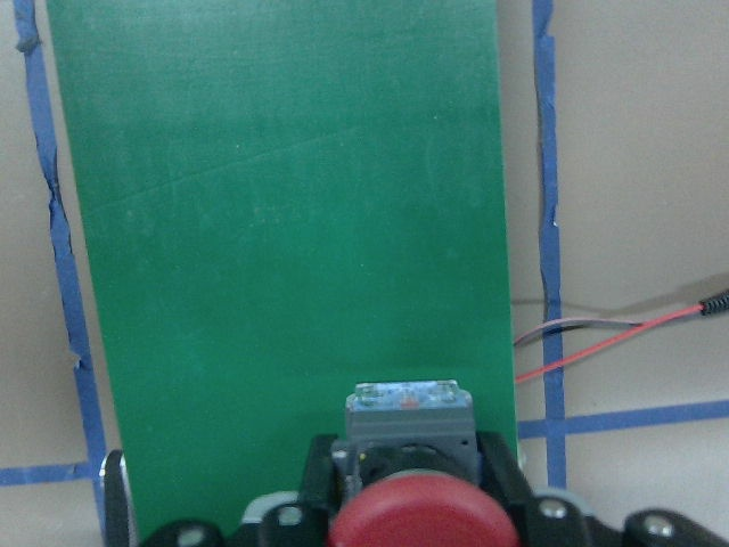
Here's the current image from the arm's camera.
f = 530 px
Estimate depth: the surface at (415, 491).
116 mm

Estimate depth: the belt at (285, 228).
188 mm

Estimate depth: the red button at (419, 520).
113 mm

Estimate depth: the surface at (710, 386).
272 mm

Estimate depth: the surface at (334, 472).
139 mm

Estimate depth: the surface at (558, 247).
261 mm

